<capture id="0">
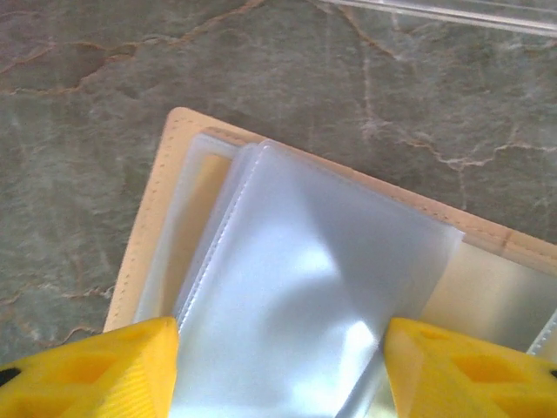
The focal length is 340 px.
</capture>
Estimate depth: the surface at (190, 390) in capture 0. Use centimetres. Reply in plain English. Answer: From the lens, the surface at (190, 390) in capture 0 is about 10.5 cm away.
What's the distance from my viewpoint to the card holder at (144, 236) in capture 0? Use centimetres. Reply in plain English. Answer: The camera is separated from the card holder at (144, 236) in capture 0 by 11.9 cm.
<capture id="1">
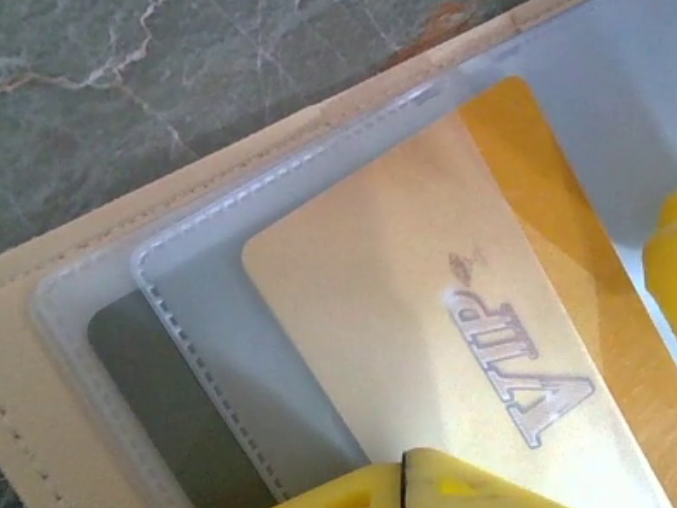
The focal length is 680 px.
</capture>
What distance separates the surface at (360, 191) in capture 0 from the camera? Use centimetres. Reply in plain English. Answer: The surface at (360, 191) in capture 0 has a depth from the camera of 9.0 cm.
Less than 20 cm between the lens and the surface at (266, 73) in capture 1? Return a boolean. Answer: true
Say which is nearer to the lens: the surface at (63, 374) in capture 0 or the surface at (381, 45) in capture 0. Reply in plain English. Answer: In the comparison between the surface at (63, 374) in capture 0 and the surface at (381, 45) in capture 0, the closer to the camera is the surface at (63, 374) in capture 0.
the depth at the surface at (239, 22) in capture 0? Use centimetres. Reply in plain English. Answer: The surface at (239, 22) in capture 0 lies at roughly 10.6 cm from the camera.
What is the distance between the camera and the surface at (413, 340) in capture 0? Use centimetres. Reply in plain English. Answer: From where the picture was taken, the surface at (413, 340) in capture 0 is about 7.6 cm away.
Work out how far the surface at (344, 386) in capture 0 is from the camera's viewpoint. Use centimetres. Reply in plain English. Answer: The z-distance from the camera to the surface at (344, 386) in capture 0 is 9.6 cm.
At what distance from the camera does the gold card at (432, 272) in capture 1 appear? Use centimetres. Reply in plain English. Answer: The estimated depth of the gold card at (432, 272) in capture 1 from the camera is 10.4 cm.
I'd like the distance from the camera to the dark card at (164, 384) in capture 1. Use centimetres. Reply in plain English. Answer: The camera is separated from the dark card at (164, 384) in capture 1 by 9.0 cm.
